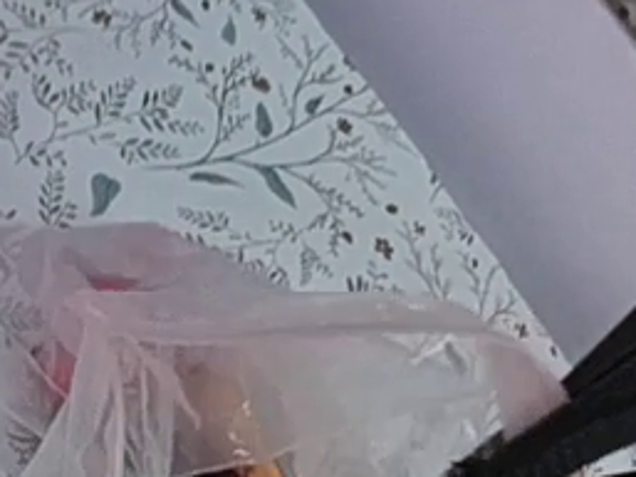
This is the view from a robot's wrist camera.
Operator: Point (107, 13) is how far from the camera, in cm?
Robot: 56.0cm.
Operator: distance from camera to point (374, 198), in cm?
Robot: 62.0cm.
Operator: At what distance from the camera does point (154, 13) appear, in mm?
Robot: 587mm.
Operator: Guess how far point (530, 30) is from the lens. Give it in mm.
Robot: 636mm.
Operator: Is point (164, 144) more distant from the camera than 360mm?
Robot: Yep.
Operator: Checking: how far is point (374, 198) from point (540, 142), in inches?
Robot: 6.0in.
